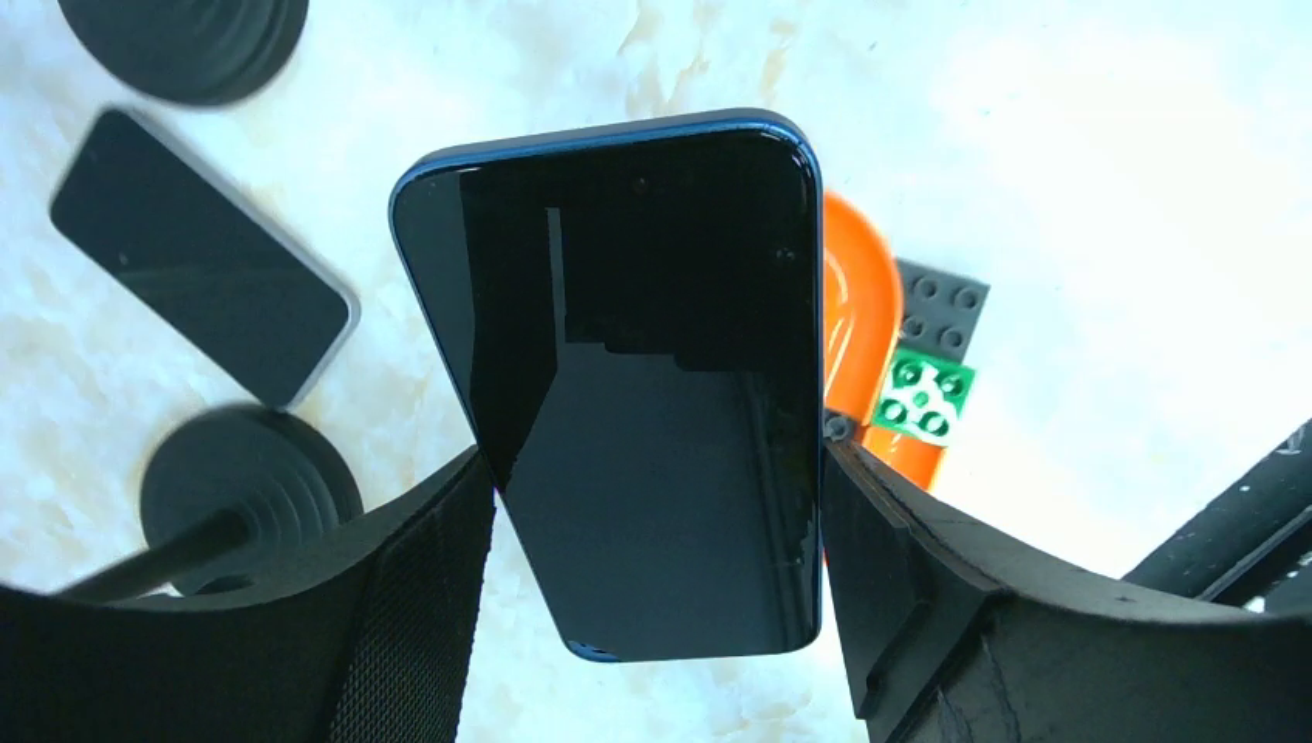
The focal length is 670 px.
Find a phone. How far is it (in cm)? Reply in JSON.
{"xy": [608, 246], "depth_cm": 10.8}
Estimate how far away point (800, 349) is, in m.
0.12
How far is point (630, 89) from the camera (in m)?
0.28
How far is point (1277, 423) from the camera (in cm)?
26.3
